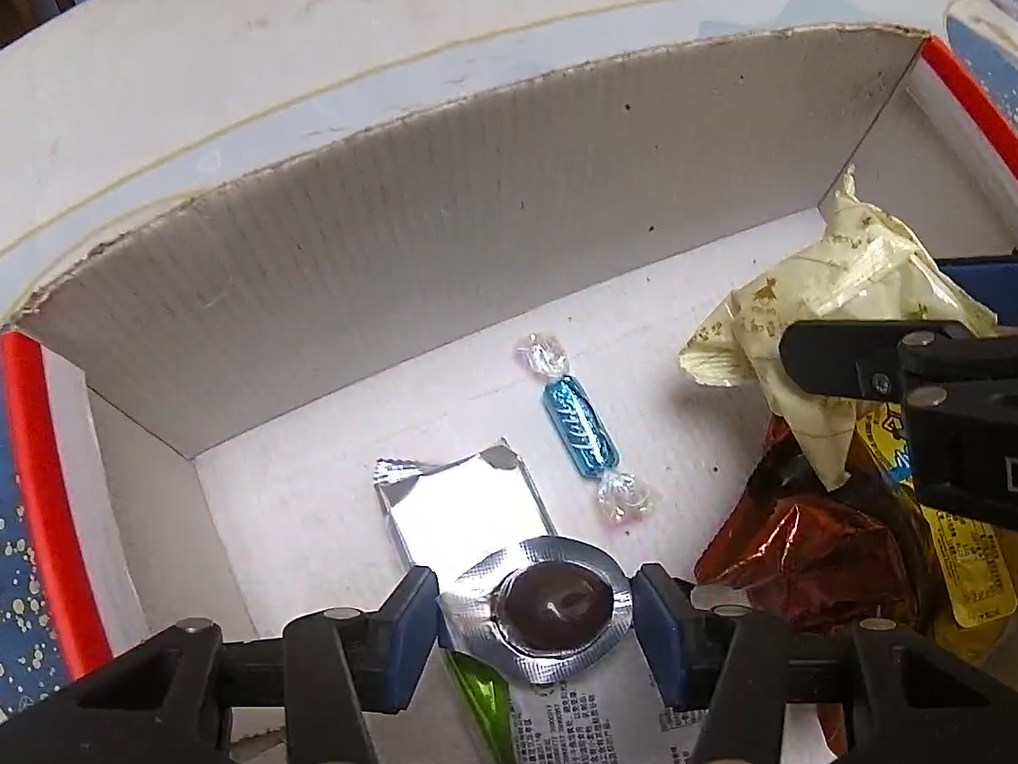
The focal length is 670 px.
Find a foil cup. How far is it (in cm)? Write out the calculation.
Pixel: (552, 602)
Edge pixels: (460, 651), (621, 570)
Size in pixels = √((621 - 460)² + (651 - 570)²) = 180 px
Physical size ≈ 4.6 cm
Depth = focal length × physical size / size in pixels = 670 × 4.6 / 180 = 17.1 cm
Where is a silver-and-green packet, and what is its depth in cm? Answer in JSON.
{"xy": [470, 515], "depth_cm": 19.3}
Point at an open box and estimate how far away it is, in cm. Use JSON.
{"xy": [452, 184], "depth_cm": 15.8}
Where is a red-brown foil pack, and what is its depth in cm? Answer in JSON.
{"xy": [803, 551], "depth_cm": 16.7}
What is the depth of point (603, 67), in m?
0.143
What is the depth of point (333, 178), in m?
0.137
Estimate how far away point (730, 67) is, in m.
0.159
